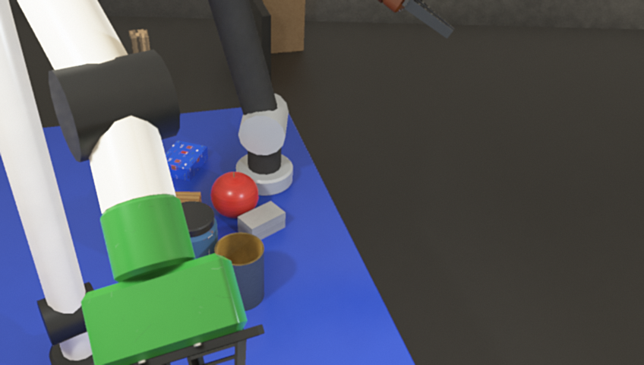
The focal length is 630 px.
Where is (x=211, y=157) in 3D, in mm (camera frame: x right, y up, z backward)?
(-223, 50, -1276)

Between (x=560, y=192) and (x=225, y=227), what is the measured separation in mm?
1758

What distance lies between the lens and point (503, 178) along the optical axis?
99.78 inches

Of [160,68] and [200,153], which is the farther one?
[200,153]

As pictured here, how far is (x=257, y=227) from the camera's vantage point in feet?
3.483

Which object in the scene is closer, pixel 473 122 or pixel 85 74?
pixel 85 74

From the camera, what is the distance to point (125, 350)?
0.369m

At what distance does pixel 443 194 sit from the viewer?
2428 millimetres

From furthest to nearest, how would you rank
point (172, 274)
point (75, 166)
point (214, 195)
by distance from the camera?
point (75, 166), point (214, 195), point (172, 274)

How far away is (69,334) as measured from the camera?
782 mm

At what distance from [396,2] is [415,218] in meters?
1.376

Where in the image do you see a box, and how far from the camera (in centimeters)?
(185, 160), 121.4 centimeters

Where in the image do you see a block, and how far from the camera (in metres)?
(262,220), 1.072 metres

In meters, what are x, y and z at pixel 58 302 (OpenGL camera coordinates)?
(-0.319, -0.145, -0.764)

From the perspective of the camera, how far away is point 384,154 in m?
2.631

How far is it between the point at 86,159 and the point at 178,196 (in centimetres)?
69.8

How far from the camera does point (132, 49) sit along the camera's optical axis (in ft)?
7.303

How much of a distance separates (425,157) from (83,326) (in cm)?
200.0

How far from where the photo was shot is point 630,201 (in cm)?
245.1
